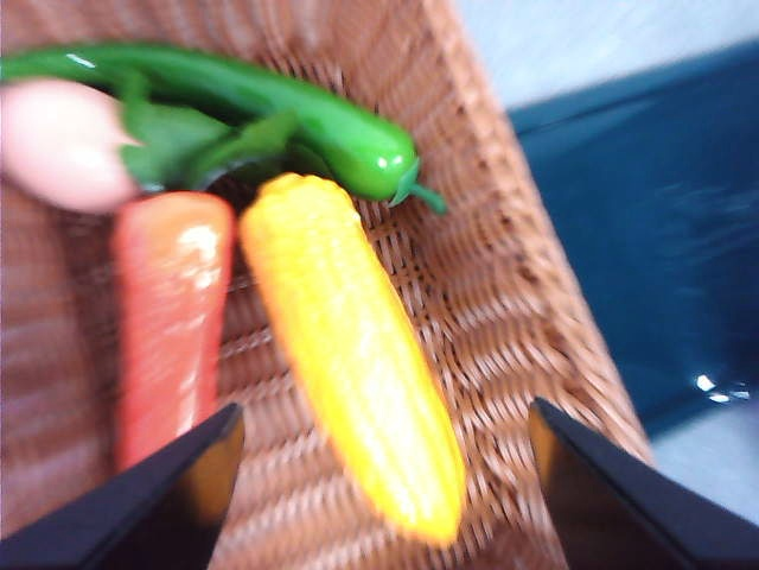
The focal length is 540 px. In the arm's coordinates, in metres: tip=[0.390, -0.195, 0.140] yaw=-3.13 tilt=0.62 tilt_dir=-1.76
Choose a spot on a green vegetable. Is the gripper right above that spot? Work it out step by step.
Green vegetable: pixel (286, 125)
Where the gripper would land: (368, 418)
Gap right in the picture ~ -0.031 m
Gap up in the picture ~ 0.109 m
Picture right, in the arm's axes = (cos(yaw), sin(yaw)) = (cos(-3.13), sin(-3.13)) = (-1.000, -0.012)
Picture up, in the arm's axes = (-sin(yaw), cos(yaw)) = (0.012, -1.000)
Move = gap right * picture right + gap up * picture up = -0.031 * (-1.000, -0.012) + 0.109 * (0.012, -1.000) = (0.032, -0.109) m
Target = tip + move = (0.390, -0.195) + (0.032, -0.109) = (0.422, -0.304) m
Length of the move = sqrt(0.032**2 + (-0.109)**2) = 0.114 m
Lined up (within 0.02 m)? 0.114 >= 0.02, so no
